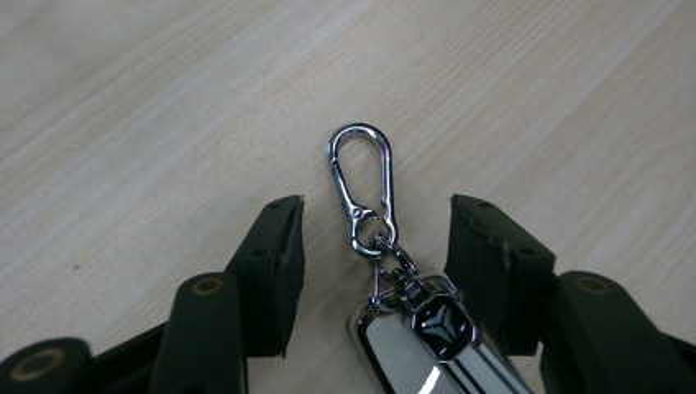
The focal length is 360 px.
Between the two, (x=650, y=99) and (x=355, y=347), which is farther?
(x=650, y=99)

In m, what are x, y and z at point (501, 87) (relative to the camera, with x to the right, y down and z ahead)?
(0.058, -0.041, 0.134)

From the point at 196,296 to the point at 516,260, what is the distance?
0.198 feet

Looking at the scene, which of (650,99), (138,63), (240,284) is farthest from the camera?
(650,99)

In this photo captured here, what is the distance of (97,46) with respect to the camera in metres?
0.113

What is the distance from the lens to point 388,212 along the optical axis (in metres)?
0.122

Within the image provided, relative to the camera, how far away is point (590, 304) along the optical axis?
0.060 metres

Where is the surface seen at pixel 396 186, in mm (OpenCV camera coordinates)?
(17, -4, 124)

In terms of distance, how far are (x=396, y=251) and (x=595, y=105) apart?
0.326 feet

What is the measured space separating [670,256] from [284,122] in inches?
6.19

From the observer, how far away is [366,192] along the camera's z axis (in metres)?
0.123

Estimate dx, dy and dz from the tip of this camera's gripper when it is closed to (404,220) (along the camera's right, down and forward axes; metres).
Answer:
(0.010, 0.001, 0.010)

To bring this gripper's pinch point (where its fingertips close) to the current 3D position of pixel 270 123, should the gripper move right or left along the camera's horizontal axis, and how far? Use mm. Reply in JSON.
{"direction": "left", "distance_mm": 36}

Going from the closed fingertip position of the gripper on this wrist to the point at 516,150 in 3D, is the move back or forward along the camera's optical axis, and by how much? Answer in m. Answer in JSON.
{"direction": "forward", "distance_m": 0.019}

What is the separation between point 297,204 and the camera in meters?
0.105

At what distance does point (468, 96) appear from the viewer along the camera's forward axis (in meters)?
0.131

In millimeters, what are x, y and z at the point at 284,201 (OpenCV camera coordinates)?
(-19, 1, 108)

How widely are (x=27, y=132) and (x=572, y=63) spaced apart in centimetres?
19.2

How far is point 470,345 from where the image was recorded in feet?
0.336

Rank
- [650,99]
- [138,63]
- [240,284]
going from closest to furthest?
[240,284]
[138,63]
[650,99]

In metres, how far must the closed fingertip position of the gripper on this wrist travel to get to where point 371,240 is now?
0.011

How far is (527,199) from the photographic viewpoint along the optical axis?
0.132m

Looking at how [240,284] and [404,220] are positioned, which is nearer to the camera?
[240,284]

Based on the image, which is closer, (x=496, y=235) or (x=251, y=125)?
(x=496, y=235)

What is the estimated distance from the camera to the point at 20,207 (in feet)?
0.349

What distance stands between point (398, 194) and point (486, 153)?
1.47 inches

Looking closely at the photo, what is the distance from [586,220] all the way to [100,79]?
17.7 centimetres
